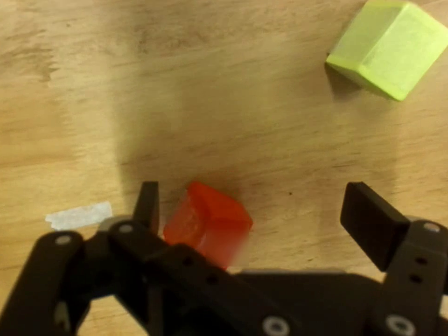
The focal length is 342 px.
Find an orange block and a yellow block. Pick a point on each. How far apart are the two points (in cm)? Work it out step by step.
Orange block: pixel (219, 210), depth ≈ 17.2 cm
Yellow block: pixel (397, 51), depth ≈ 15.4 cm
Gap across the image ≈ 10.8 cm
Depth gap = 17.2 − 15.4 = 1.8 cm
Straight-line distance = √(gap across the image² + depth gap²) = √(10.8² + 1.8²) = 10.9 cm
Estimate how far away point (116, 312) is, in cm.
23.6
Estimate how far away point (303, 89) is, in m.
0.19
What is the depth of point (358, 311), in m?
0.08
